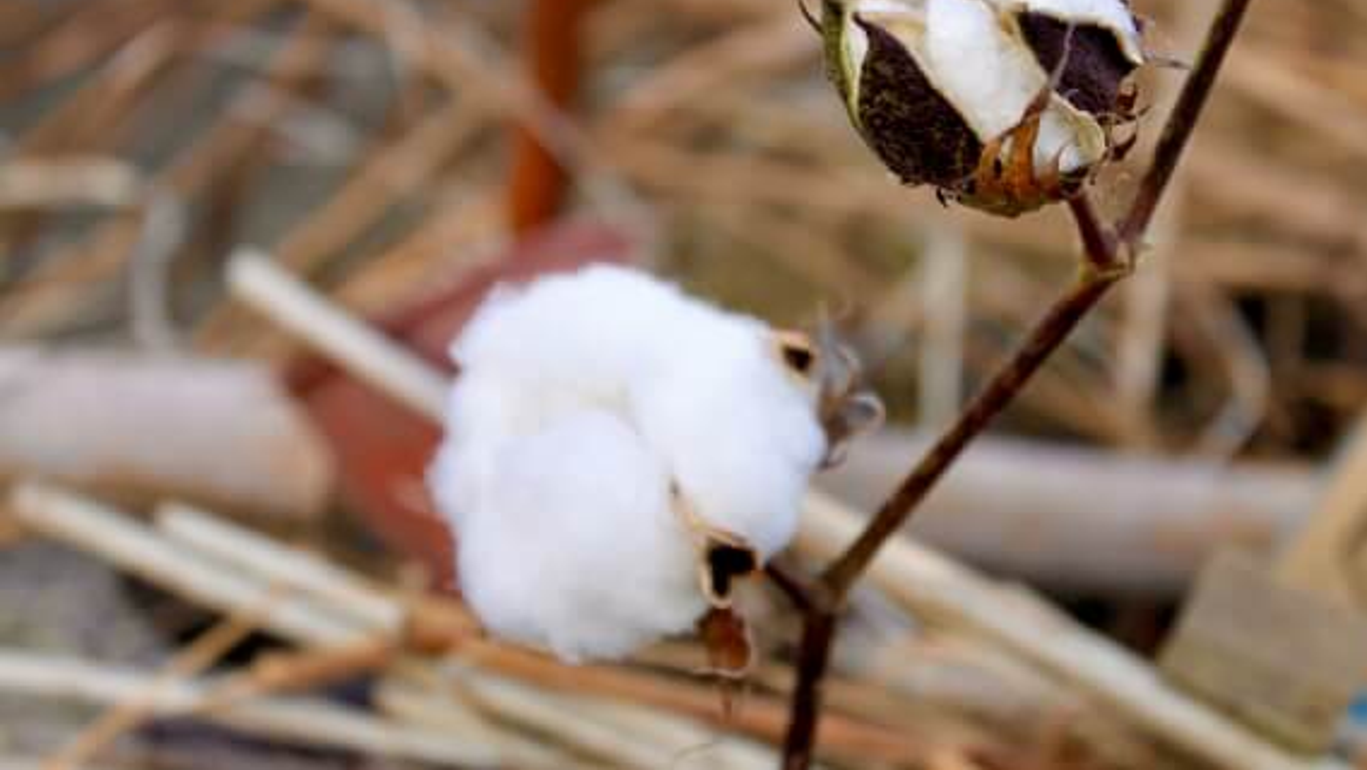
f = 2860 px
1. Width of the cotton boll seen at [612, 455] greater than 70 millimetres? Write 1 for yes and 0 for no.
0
2. I'd like to know the width of the thin branch seen at [971, 424]. Measure in mm.
3 millimetres
3. Farther one, the dried boll husk seen at [980, 42] or the thin branch seen at [971, 424]?
The thin branch
4. How far do you reckon the cotton boll seen at [612, 455] is from the thin branch seen at [971, 424] (mm)?
45 millimetres
